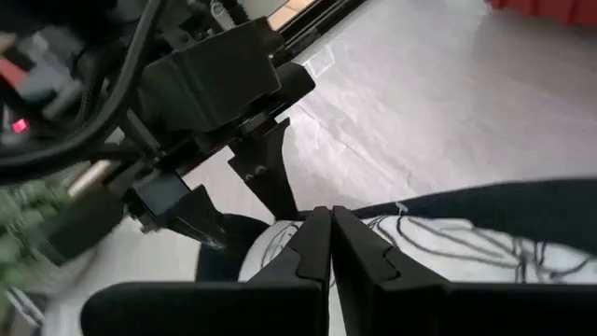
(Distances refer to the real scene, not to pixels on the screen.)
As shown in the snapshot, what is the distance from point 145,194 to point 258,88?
7.8cm

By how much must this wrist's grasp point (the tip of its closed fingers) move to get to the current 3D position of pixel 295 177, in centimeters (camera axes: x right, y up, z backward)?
(-1.8, 0.9, -22.7)

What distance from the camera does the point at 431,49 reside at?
1.190 ft

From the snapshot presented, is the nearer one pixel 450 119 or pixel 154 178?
pixel 154 178

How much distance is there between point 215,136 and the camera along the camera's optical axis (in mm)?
178

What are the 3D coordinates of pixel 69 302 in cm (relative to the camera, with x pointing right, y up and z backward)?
(-28.3, -16.2, -36.3)

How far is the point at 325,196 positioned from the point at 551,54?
257 mm

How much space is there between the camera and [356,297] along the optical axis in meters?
0.072

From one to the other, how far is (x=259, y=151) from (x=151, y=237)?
0.818 feet

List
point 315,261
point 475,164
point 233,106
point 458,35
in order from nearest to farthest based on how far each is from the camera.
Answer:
point 315,261
point 233,106
point 475,164
point 458,35

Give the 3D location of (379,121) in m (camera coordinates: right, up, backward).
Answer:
(0.085, 0.052, -0.331)

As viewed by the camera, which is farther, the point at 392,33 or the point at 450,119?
the point at 392,33

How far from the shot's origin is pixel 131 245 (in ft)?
1.247

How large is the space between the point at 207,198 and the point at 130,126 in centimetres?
5.4

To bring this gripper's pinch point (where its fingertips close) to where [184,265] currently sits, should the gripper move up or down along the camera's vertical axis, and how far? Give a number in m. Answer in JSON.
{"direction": "down", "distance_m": 0.085}

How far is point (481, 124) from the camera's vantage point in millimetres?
276

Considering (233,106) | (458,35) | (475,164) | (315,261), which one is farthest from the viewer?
(458,35)

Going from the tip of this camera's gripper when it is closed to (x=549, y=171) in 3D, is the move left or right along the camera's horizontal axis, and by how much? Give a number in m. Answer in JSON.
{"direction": "right", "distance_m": 0.179}

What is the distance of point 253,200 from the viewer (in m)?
0.339

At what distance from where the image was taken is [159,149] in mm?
158

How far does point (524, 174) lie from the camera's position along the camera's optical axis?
0.234m

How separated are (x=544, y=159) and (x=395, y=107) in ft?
0.476

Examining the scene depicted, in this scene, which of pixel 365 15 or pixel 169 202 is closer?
pixel 169 202

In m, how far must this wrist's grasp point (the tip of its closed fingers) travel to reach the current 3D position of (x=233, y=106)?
0.064

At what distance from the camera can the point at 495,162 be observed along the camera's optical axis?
24.9cm

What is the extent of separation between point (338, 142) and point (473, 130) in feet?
0.438

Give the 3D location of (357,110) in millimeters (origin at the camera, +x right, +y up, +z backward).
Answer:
(66, 69, -354)
